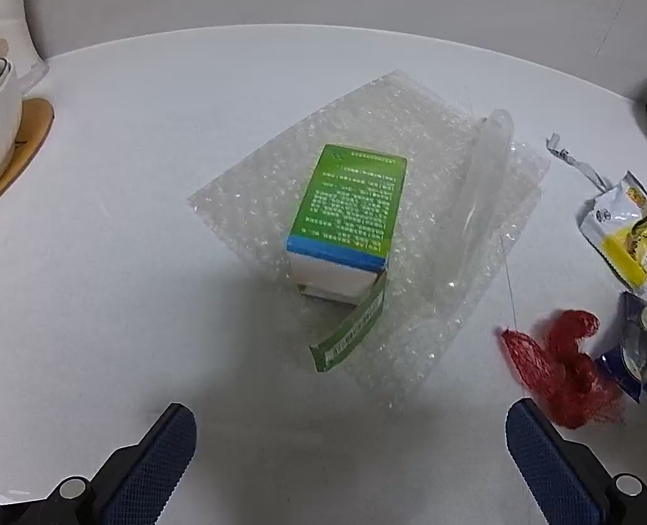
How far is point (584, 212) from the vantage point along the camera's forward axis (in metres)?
0.271

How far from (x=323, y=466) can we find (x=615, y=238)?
10.51 inches

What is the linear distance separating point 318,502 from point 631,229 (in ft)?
1.030

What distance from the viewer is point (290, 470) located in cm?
17.5

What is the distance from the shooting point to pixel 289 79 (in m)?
0.338

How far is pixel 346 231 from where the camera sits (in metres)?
0.182

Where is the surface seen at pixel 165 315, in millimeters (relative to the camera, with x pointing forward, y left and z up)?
(216, 94, -29)

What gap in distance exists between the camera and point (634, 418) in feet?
0.603

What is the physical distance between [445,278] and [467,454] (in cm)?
10.6

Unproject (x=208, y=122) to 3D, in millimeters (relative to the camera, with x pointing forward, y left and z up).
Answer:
(304, 97, 119)

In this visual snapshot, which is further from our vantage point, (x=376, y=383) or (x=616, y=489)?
(x=376, y=383)

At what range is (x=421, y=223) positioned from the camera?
25.2 centimetres

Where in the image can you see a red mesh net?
[562,361]

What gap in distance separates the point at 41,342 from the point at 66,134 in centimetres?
21.8

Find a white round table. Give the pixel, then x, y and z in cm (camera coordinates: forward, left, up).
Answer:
(100, 330), at (21.0, 13.9, -3.8)

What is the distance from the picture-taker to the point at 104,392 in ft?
0.626

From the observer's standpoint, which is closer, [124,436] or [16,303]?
[124,436]

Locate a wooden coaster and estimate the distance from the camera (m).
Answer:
(34, 139), 0.300 m

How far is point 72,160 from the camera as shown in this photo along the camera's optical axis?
11.30 inches

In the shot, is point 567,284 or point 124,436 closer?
point 124,436
